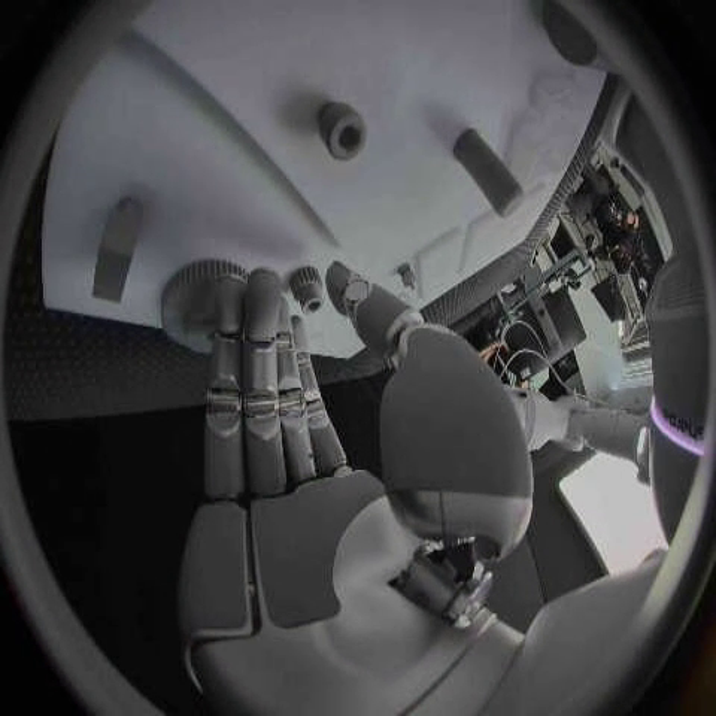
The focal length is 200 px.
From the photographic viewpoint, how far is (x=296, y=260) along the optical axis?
0.387ft

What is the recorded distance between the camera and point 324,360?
0.338 m

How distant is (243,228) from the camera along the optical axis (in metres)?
0.082

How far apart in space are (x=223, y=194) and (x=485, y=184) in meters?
0.116

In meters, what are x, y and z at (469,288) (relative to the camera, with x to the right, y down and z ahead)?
(0.247, -0.117, 0.374)

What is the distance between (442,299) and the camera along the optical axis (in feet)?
1.147

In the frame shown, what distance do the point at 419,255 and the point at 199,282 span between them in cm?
17.5

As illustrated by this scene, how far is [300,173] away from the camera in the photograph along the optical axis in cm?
6.2

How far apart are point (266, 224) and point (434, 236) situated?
142 mm

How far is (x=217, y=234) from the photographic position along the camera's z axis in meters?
0.076

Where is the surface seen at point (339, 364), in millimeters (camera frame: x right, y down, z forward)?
(-26, 12, 407)

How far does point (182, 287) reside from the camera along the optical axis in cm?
8.2

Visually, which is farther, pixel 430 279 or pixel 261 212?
pixel 430 279

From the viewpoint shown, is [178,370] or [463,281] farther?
[463,281]

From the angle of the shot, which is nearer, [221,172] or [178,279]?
[221,172]

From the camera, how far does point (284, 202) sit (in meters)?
0.082

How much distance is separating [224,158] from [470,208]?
178 millimetres
